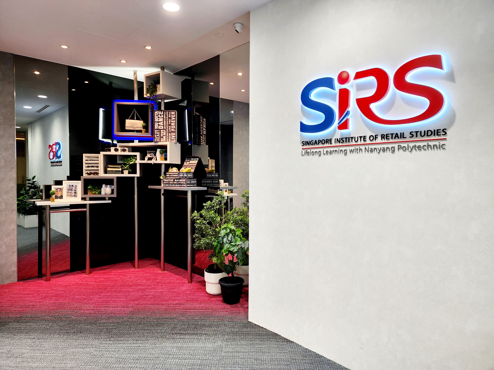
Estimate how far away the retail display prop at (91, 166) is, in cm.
441.7
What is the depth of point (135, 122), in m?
4.65
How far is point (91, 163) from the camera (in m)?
4.35
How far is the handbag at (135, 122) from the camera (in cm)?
468.6
